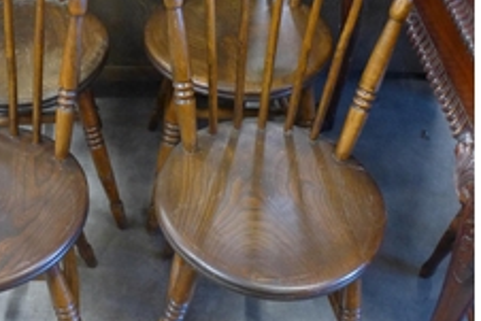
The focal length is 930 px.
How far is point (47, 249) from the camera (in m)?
1.32
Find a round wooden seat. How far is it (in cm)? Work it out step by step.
Position in the image: (271, 211)
Edges: (158, 186), (382, 237)
Size in the image = sqrt((382 - 158)**2 + (237 - 186)**2) = 230 px
True size ~ 33.6 cm
Depth = focal length * true size / size in the image = 930 * 33.6 / 230 = 135.9 cm
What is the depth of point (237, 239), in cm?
131.9
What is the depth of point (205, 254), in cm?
130.6
